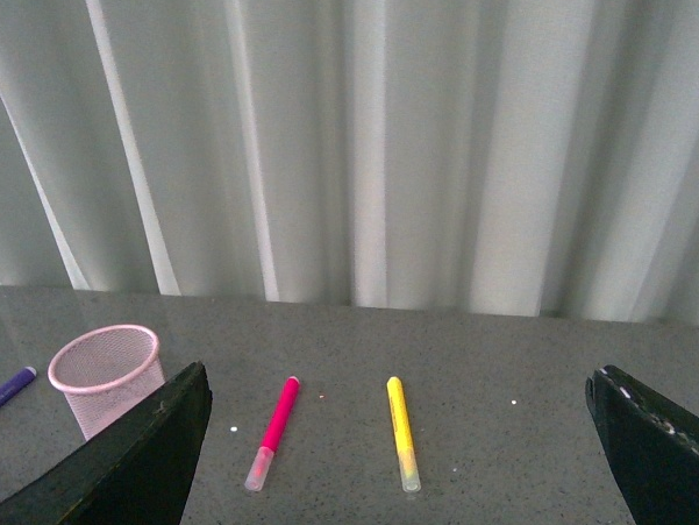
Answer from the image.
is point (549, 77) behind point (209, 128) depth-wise No
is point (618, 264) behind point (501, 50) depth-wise Yes
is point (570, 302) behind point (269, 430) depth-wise Yes
